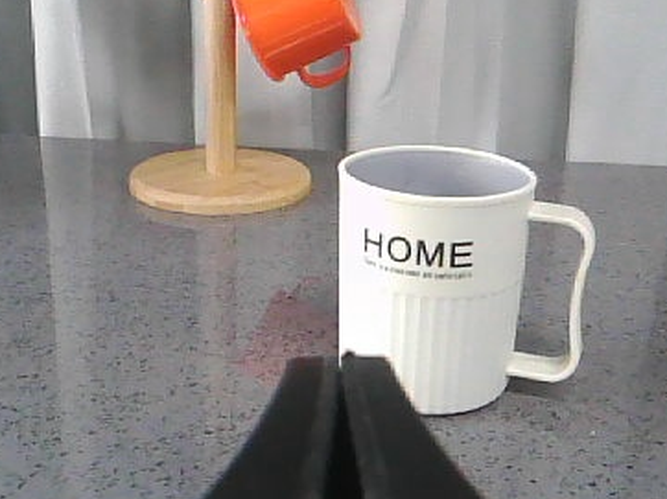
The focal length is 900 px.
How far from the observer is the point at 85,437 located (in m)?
0.363

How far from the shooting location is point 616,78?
72.2 centimetres

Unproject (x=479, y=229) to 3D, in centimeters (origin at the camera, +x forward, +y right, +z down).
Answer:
(34.8, 5.6, -0.8)

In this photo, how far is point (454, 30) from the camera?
2.352 ft

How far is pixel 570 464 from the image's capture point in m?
0.353

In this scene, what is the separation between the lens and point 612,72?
722 mm

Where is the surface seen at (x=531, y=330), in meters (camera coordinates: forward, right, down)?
(0.460, 0.100, 0.041)

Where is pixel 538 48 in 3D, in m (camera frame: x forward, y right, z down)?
(0.741, 0.169, -0.165)

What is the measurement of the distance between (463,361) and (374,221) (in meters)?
0.068

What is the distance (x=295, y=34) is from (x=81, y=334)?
253mm

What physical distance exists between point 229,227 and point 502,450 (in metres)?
0.279

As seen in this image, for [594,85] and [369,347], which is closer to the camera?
[369,347]

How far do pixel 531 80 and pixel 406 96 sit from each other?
0.106 metres

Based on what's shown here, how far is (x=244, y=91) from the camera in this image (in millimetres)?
773

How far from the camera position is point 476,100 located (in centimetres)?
75.4

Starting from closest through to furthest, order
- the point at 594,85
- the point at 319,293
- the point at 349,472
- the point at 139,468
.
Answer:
the point at 349,472 → the point at 139,468 → the point at 319,293 → the point at 594,85

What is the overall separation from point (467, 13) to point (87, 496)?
0.513m

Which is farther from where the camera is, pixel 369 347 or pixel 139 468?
pixel 369 347

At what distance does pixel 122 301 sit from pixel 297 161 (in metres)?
0.247

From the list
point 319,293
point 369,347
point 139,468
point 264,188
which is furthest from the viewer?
point 264,188

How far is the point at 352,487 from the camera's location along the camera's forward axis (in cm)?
9.1

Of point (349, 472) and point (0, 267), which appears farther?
point (0, 267)

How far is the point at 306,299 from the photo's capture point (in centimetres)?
48.9
